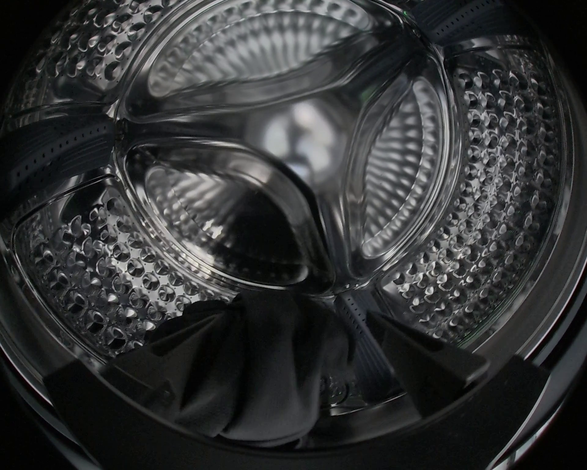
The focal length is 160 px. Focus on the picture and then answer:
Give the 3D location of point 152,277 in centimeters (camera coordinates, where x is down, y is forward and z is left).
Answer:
(5.9, 17.0, 19.5)

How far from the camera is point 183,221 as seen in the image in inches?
8.04

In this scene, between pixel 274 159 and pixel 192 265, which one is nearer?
pixel 274 159

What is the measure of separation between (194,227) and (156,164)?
0.10m

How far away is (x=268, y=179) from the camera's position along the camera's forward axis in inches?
6.31

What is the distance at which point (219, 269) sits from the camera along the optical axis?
24.2 centimetres

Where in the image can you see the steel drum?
(489,202)

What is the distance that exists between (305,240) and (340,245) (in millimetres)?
52

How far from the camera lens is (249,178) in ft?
0.53

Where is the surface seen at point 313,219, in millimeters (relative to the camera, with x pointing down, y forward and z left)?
(-18, 184, -24)

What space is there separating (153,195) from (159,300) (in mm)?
141

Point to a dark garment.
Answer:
[263,380]

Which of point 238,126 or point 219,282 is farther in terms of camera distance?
point 219,282

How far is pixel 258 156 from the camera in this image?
0.15 m

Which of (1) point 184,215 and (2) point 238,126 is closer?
(2) point 238,126

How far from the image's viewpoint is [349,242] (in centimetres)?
21.6

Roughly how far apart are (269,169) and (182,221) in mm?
154

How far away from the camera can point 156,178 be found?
163 millimetres

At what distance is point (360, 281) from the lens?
263 millimetres
